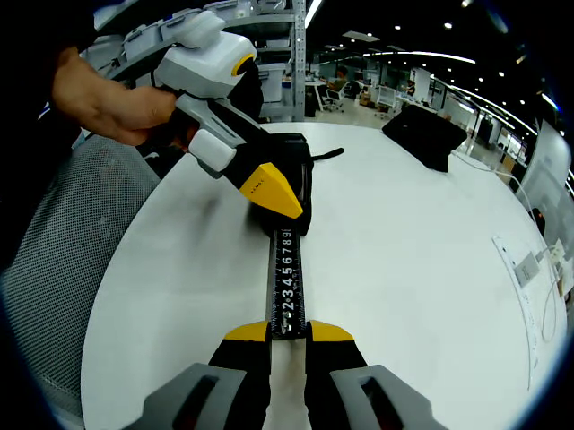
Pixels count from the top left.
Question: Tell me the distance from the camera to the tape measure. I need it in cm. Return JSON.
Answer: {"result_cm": 11.8}

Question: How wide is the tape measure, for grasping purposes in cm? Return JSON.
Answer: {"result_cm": 2.2}

